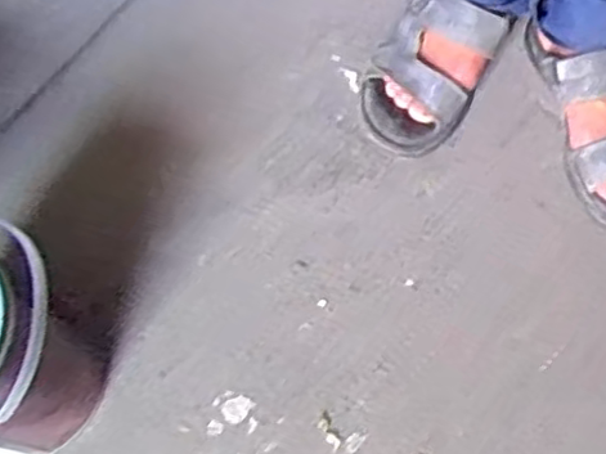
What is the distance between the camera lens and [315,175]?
775mm

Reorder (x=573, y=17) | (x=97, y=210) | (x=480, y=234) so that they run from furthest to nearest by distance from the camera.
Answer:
(x=97, y=210)
(x=480, y=234)
(x=573, y=17)

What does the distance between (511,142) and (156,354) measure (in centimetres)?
38.2

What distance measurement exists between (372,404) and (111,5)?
0.496 m

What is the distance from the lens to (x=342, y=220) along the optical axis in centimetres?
75.3

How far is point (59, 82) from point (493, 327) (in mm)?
501

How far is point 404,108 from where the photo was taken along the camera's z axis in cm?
74.6

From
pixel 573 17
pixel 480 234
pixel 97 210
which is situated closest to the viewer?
pixel 573 17

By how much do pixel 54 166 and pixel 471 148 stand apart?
41.7 centimetres

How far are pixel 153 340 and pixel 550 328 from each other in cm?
35.2

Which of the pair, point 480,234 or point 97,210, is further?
point 97,210

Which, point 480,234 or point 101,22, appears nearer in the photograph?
point 480,234

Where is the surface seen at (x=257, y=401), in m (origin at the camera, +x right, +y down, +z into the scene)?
(-0.038, 0.153, 0.700)

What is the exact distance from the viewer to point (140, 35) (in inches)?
34.68

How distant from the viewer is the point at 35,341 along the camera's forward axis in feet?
2.021

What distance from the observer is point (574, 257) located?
688 mm

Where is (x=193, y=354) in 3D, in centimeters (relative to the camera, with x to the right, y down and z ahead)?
(-9.4, 11.4, 72.4)

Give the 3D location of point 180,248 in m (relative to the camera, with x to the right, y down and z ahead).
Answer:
(-0.108, 0.021, 0.756)

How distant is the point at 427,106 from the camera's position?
2.402 feet

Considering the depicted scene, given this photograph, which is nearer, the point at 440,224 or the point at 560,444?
the point at 560,444

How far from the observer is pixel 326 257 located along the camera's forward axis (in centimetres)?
74.1

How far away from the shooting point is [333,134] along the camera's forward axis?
0.786m

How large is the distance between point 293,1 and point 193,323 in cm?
36.2
